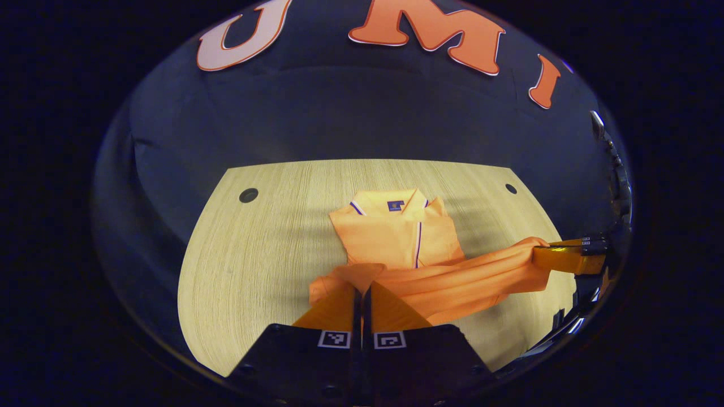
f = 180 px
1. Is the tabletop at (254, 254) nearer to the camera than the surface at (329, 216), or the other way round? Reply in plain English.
It looks like the tabletop at (254, 254) is nearer.
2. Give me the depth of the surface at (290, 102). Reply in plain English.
The camera is 13.3 in from the surface at (290, 102).
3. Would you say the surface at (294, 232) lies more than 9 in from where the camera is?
yep
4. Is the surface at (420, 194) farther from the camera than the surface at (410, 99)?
yep
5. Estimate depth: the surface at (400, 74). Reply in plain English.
Close to 10.8 in.
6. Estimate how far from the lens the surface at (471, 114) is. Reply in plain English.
Estimated at 13.1 in.
